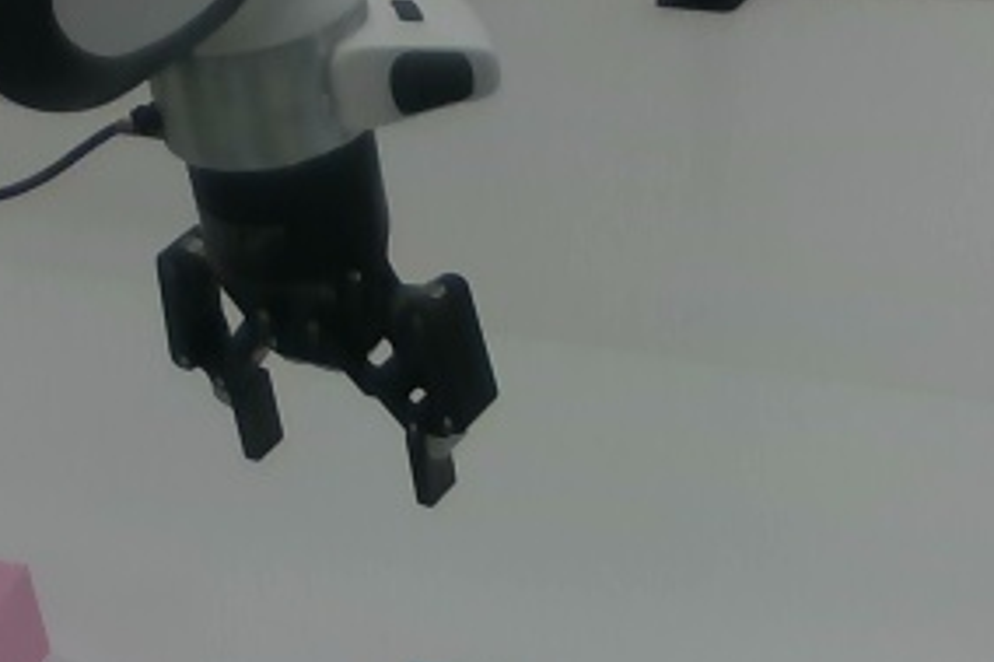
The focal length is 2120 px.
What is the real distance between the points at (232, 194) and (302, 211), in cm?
2.7
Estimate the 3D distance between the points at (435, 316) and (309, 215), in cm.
6.2
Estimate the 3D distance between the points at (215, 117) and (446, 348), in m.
0.13
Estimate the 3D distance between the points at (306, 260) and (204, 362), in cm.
11.9
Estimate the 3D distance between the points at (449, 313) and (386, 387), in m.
0.04
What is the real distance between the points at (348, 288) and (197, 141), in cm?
8.9
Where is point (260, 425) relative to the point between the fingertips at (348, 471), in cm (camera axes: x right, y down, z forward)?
-3.9, -2.0, 1.4
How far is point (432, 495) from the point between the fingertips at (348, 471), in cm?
5.0
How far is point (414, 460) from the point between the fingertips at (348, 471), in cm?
5.3
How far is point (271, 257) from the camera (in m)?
0.81
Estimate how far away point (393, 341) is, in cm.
86.9
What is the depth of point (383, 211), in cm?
83.1
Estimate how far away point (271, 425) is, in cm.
93.4
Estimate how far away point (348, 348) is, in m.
0.84
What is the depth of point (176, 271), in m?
0.88
